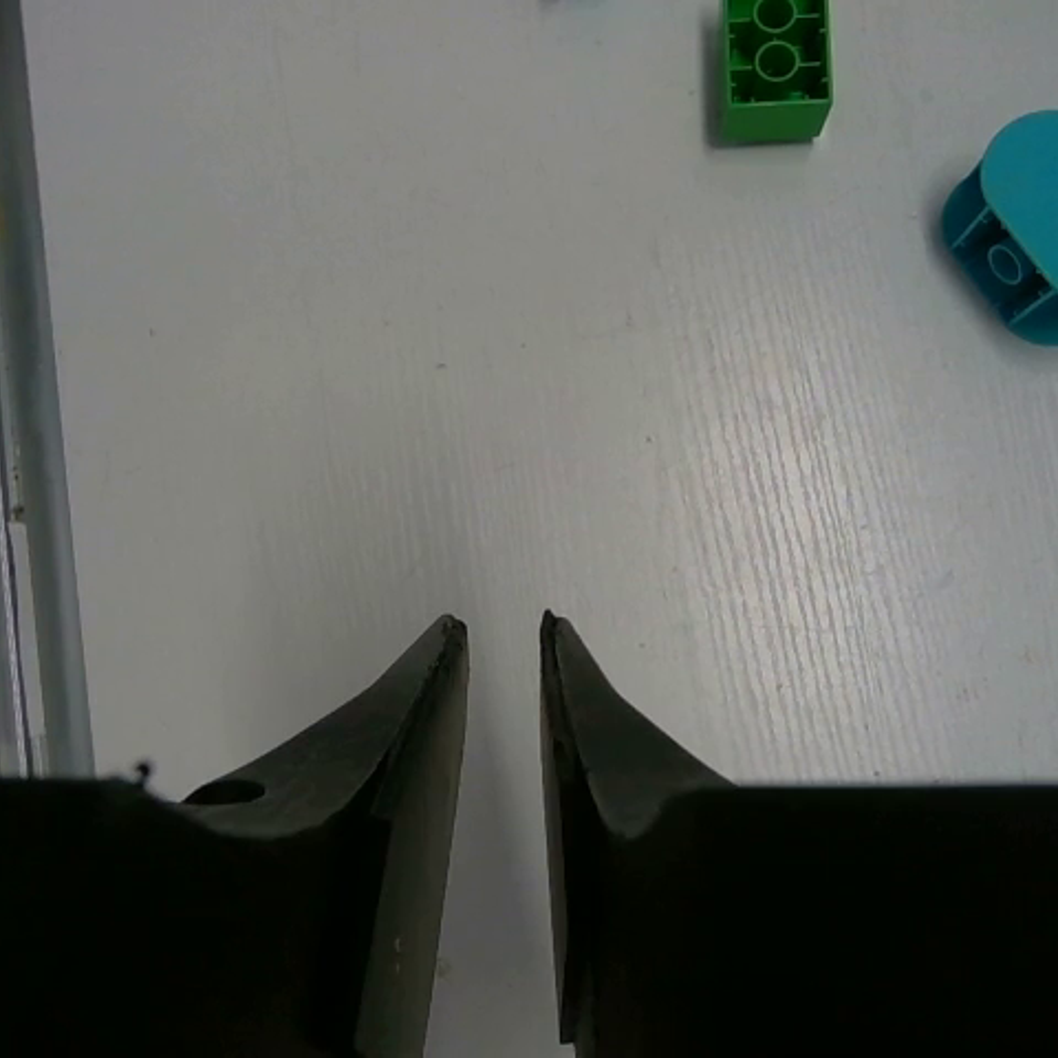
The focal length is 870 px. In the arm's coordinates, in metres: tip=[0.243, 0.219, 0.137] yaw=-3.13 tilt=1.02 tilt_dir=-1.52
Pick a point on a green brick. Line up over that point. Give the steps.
Green brick: pixel (774, 38)
Spot straight below the gripper: (545, 645)
Gap right in the picture ~ 0.072 m
Gap up in the picture ~ 0.186 m
Picture right, in the arm's axes = (cos(yaw), sin(yaw)) = (cos(-3.13), sin(-3.13)) = (-1.000, -0.012)
Picture up, in the arm's axes = (-sin(yaw), cos(yaw)) = (0.012, -1.000)
Move = gap right * picture right + gap up * picture up = 0.072 * (-1.000, -0.012) + 0.186 * (0.012, -1.000) = (-0.070, -0.187) m
Target = tip + move = (0.243, 0.219) + (-0.070, -0.187) = (0.173, 0.032) m
Distance to move = sqrt((-0.070)**2 + (-0.187)**2) = 0.200 m
Lined up before the move (within 0.02 m)? 0.200 >= 0.02, so no
